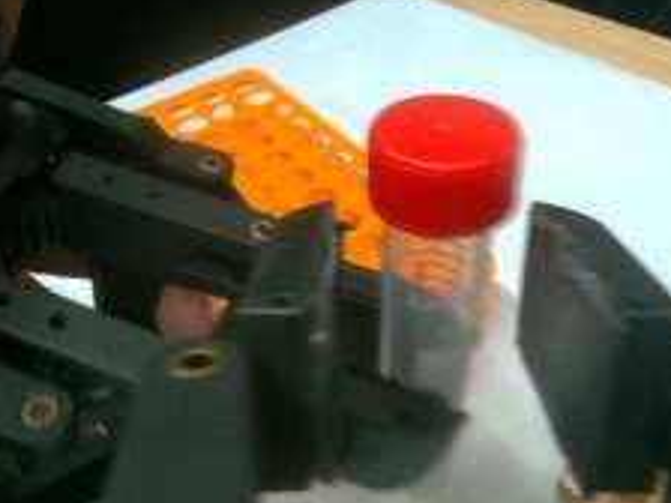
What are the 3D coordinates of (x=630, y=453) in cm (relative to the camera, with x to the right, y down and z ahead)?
(3.5, 2.4, 7.6)

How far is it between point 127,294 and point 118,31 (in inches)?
40.98

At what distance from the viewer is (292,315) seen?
0.07 m

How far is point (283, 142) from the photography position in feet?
1.18

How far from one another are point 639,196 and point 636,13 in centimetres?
134.6

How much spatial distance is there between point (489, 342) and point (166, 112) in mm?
241

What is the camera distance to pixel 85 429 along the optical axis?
10.9 cm

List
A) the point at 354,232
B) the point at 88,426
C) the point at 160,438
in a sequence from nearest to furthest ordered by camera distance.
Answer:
the point at 160,438 < the point at 88,426 < the point at 354,232

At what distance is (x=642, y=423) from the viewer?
2.91 inches

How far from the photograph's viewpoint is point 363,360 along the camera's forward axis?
0.453 ft

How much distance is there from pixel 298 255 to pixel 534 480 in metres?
0.20

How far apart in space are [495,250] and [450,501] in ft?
0.46

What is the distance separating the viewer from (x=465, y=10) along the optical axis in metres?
0.61

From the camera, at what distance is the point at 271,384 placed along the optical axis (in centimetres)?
7.8

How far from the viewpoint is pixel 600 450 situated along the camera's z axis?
77mm

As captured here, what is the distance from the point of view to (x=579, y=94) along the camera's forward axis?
0.44 metres

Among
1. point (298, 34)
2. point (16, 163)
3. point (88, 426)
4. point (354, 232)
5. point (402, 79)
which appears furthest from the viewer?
point (298, 34)

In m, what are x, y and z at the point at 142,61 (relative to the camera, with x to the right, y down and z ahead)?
(-0.333, -0.331, 1.131)

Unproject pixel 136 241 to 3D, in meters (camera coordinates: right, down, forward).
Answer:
(-0.043, -0.002, 0.145)

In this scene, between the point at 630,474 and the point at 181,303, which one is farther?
the point at 181,303

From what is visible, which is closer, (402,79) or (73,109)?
(73,109)

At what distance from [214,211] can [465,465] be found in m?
0.17

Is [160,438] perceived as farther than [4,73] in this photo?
No
